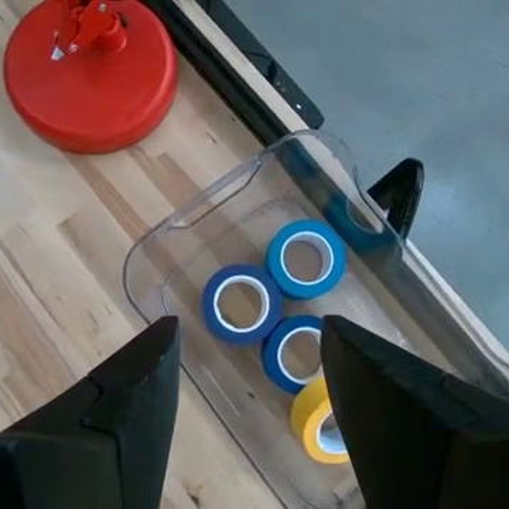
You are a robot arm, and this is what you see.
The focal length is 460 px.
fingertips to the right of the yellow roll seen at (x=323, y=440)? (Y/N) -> N
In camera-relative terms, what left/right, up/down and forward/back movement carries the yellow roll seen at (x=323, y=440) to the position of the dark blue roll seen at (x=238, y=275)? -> 5.8 cm to the left / 11.6 cm up / 3.1 cm forward
